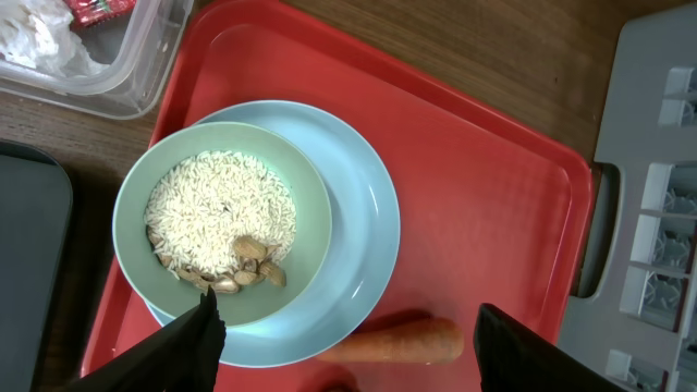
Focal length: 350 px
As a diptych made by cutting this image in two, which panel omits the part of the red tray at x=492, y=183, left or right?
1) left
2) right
1
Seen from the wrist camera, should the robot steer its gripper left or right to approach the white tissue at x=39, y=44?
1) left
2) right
1
